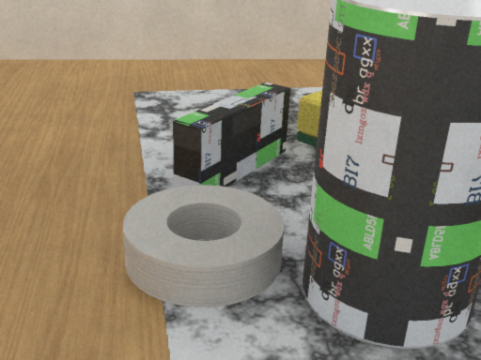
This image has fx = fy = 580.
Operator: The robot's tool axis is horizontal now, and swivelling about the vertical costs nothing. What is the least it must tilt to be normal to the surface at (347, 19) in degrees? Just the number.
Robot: 0
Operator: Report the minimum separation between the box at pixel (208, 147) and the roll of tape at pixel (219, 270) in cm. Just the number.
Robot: 1.6
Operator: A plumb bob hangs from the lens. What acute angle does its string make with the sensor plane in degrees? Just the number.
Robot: 26
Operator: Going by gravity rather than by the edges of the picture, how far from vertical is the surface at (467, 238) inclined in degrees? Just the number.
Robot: 0
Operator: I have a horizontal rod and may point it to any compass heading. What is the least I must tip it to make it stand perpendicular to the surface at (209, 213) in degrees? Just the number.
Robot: 0
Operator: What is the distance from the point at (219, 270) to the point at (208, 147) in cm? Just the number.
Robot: 8.8
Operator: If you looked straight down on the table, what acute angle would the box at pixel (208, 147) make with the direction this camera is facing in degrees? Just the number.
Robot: 33
